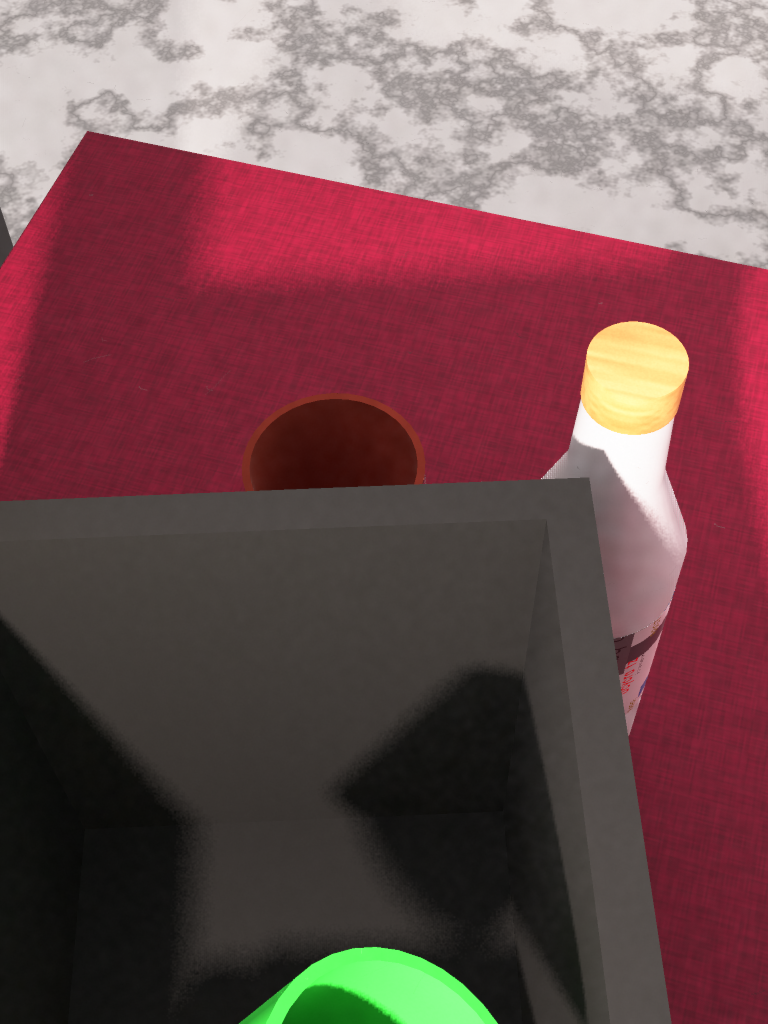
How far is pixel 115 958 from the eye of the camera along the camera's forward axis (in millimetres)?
534

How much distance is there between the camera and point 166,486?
66.4 centimetres

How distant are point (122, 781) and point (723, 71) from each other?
170.3cm

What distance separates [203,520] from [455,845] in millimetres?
231

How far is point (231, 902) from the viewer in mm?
546

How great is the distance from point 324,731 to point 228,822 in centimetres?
9.4

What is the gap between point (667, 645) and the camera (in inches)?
24.07

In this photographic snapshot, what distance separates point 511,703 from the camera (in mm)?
483

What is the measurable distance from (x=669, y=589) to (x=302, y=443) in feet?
0.550

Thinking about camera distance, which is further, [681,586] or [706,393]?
[706,393]

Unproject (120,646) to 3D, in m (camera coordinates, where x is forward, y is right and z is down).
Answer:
(0.438, -0.084, 0.043)

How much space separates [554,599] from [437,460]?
0.300 metres

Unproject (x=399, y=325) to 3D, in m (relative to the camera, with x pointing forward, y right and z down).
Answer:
(0.720, 0.008, -0.098)

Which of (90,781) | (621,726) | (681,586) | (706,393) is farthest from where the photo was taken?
(706,393)

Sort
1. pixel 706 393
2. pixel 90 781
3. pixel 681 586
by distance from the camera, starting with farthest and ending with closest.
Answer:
1. pixel 706 393
2. pixel 681 586
3. pixel 90 781

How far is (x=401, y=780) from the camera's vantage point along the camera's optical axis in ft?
1.756

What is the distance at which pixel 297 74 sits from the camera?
6.431 ft

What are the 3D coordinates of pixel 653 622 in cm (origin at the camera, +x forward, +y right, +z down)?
(48.7, 9.6, 3.9)

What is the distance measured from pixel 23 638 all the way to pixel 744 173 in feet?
5.248

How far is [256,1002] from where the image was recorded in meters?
0.524

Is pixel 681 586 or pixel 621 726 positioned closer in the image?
pixel 621 726

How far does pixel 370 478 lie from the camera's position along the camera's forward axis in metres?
0.580

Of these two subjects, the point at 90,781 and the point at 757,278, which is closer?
the point at 90,781
